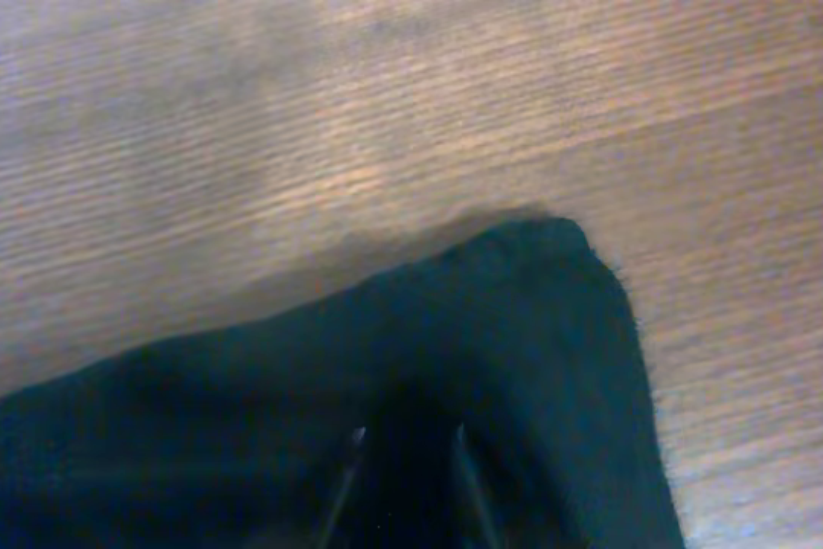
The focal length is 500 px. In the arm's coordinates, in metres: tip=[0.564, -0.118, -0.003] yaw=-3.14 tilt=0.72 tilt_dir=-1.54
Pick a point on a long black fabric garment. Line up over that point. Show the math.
Long black fabric garment: at (160, 450)
Spot straight below the gripper: (407, 453)
Gap right in the picture ≈ -0.052 m
Gap up in the picture ≈ -0.001 m
Picture right, in the arm's axes = (cos(yaw), sin(yaw)) = (cos(-3.14), sin(-3.14)) = (-1.000, -0.002)
Picture up, in the arm's axes = (-sin(yaw), cos(yaw)) = (0.002, -1.000)
Move = gap right × picture right + gap up × picture up = -0.052 × (-1.000, -0.002) + (-0.001) × (0.002, -1.000) = (0.052, 0.001) m
New position = tip + move = (0.564, -0.118) + (0.052, 0.001) = (0.616, -0.117) m
Distance to move = √(0.052² + 0.001²) = 0.052 m
Lined up before the move (within 0.02 m)? 0.052 ≥ 0.02, so no
